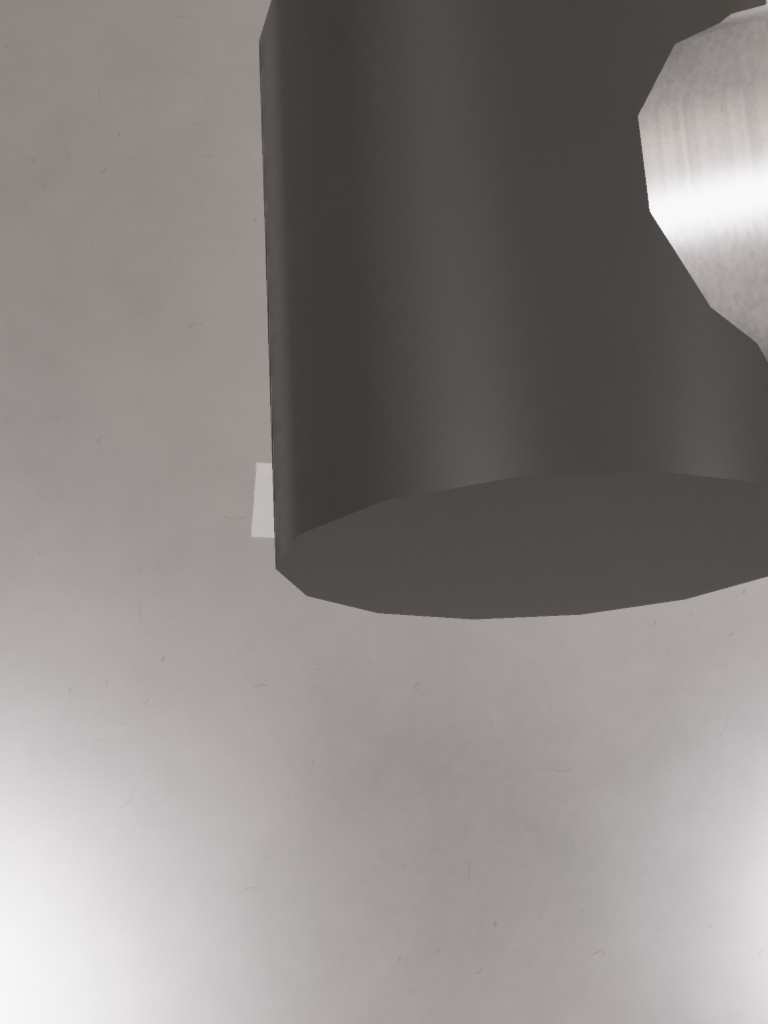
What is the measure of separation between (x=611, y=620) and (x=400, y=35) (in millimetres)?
579

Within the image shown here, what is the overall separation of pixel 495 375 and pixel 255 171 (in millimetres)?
672

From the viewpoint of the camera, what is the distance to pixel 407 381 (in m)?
0.293

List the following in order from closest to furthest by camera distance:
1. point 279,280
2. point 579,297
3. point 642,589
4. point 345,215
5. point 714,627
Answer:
1. point 579,297
2. point 345,215
3. point 279,280
4. point 642,589
5. point 714,627

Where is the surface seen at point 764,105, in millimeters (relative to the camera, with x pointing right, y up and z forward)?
(65, 70, 292)

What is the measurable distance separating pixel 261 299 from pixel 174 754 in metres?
0.246

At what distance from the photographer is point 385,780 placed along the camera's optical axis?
83.8cm

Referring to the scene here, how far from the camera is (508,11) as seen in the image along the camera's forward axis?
30.5 centimetres

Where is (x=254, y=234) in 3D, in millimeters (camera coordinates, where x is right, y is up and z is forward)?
(-70, 150, 921)

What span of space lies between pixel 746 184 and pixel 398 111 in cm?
6.4

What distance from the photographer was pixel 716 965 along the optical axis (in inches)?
32.03

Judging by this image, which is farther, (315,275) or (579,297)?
(315,275)

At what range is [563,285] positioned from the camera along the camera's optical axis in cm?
29.0

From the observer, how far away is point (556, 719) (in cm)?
84.7

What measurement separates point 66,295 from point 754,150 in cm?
66.5

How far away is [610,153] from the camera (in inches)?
11.70

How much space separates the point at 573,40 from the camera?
0.995 ft

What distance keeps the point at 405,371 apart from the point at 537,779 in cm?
57.1

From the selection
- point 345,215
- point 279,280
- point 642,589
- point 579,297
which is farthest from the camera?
point 642,589

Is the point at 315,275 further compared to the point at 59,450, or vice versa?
the point at 59,450

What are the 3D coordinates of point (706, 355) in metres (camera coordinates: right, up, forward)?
(0.055, 0.027, 0.292)

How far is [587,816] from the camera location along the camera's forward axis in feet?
2.734

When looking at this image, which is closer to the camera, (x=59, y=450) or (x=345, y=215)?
(x=345, y=215)
